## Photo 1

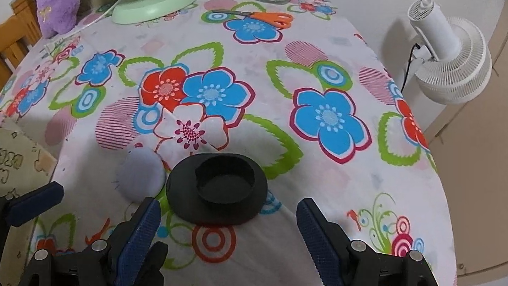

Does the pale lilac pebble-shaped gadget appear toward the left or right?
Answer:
Left
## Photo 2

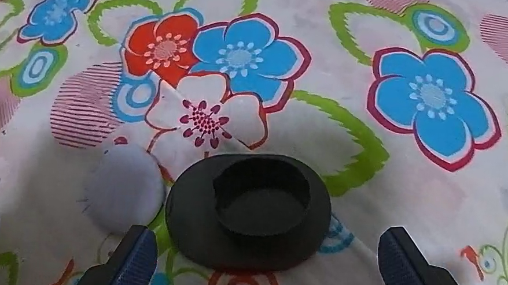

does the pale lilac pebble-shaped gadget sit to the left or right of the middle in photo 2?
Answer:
Left
